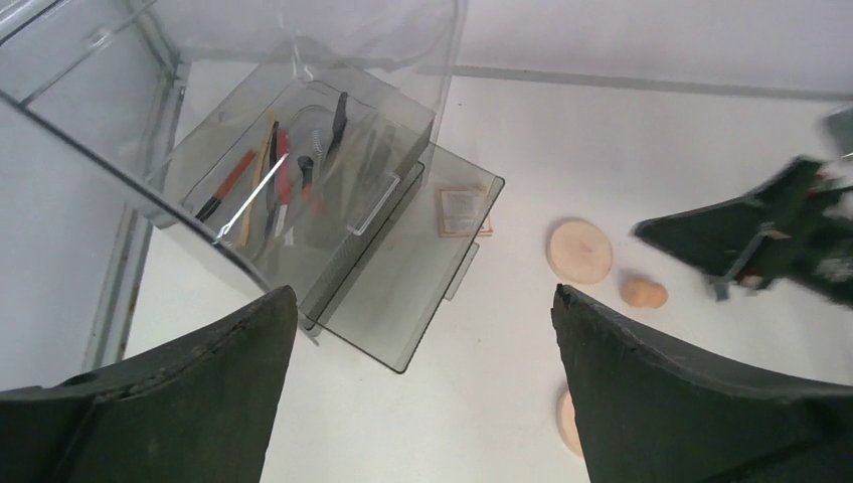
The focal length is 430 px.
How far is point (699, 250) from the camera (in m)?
0.330
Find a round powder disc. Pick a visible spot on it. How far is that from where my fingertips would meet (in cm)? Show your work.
Where the fingertips would meet: pixel (424, 294), depth ~ 14.9 cm
Round powder disc: pixel (578, 244), depth ~ 57.5 cm
Forward = object depth - fingertip depth = 57.5 - 14.9 = 42.6 cm
Right of the fingertips ~ 20.2 cm
Down from the fingertips ~ -1.6 cm
Total distance = sqrt(forward**2 + right**2 + down**2) = sqrt(42.6**2 + 20.2**2 + (-1.6)**2) = 47.2 cm
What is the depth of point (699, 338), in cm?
55.7
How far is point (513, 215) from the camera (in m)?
0.592
